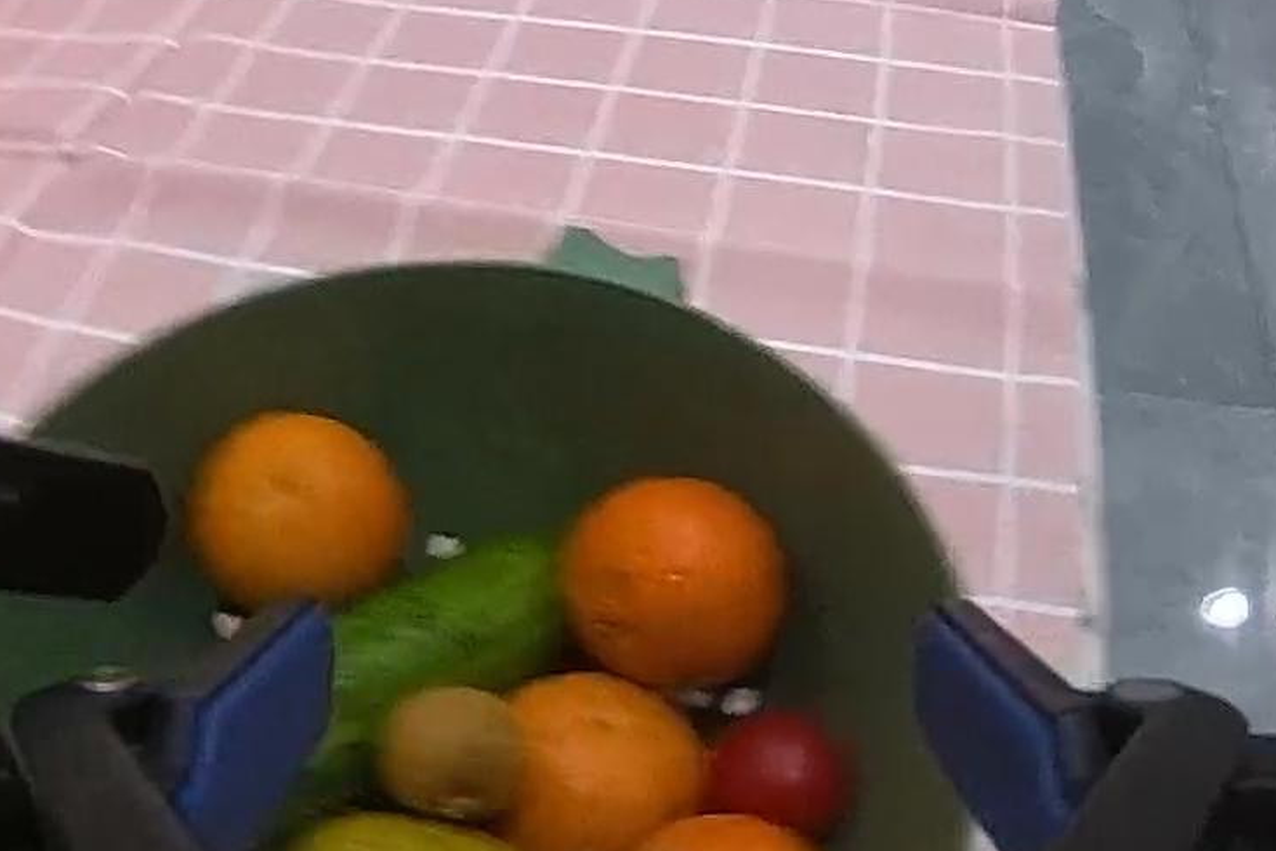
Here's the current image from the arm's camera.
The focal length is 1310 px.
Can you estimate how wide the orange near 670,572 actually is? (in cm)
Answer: Just about 4.5 cm.
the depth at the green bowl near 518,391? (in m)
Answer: About 0.281 m from the camera.
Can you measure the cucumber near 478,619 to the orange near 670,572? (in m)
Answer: Roughly 0.041 m.
